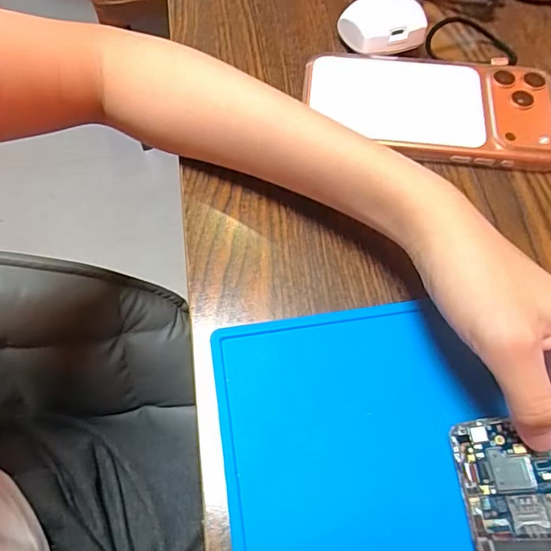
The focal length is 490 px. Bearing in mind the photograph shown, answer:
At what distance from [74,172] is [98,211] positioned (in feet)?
0.379

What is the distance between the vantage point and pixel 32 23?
262mm

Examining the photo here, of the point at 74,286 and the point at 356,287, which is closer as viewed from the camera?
the point at 356,287

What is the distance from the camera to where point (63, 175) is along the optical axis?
1175 millimetres

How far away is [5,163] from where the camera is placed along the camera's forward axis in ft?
3.720

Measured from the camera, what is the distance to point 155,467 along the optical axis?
474mm

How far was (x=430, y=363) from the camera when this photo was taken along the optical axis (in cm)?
25.8

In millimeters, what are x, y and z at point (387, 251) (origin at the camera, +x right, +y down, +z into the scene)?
(64, -14, 284)

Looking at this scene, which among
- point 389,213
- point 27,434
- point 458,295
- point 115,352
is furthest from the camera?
point 115,352

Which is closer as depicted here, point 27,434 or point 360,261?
point 360,261

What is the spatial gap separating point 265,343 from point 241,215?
8.2 centimetres

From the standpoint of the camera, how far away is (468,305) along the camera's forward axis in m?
0.202

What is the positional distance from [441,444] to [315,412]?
0.062 meters

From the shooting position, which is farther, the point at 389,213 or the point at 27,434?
the point at 27,434

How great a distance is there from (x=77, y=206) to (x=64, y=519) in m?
0.920

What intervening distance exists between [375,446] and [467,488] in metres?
0.043

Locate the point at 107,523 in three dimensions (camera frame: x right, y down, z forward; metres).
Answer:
(-0.149, 0.220, 0.429)

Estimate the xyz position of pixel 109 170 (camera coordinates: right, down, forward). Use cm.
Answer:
(-42.5, -26.8, 121.2)

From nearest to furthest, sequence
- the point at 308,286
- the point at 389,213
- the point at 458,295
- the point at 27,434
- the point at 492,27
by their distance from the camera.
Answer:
the point at 458,295 → the point at 389,213 → the point at 308,286 → the point at 492,27 → the point at 27,434

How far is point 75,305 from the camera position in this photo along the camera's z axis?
463 millimetres

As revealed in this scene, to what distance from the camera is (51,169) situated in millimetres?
1165

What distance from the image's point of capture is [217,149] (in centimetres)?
28.0

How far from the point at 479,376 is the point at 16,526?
1.130 ft
